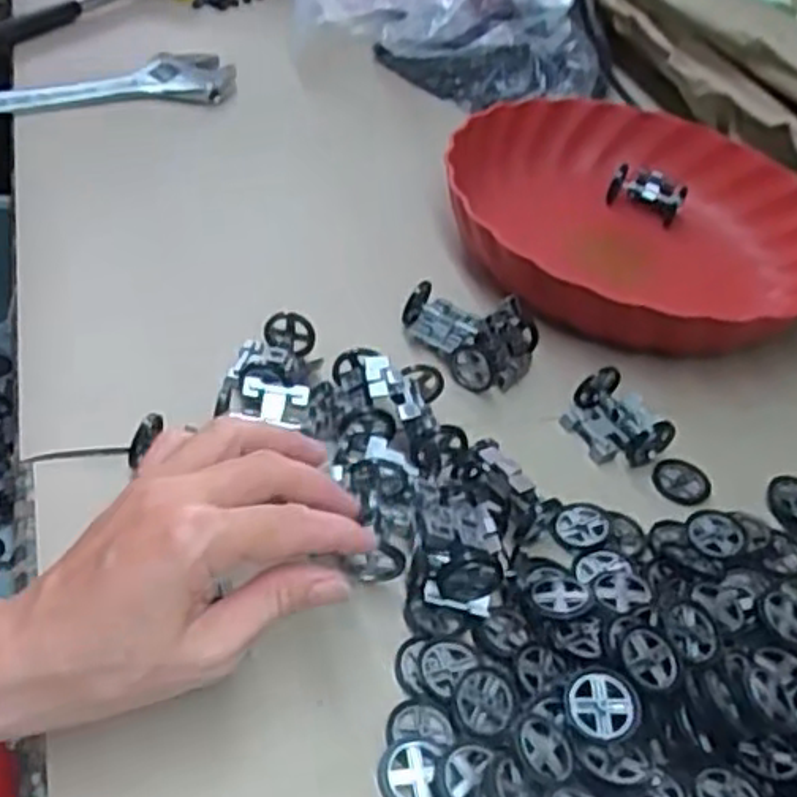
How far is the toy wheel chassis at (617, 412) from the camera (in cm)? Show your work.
Opposite edges: (578, 384), (654, 461)
True span ≈ 5.6 cm
Span in the image = √((654 - 578)² + (461 - 384)²) = 108 px
Focal length ≈ 910 px
Distance = focal length · true span / span in the image = 910 · 5.6 / 108 = 47.2 cm
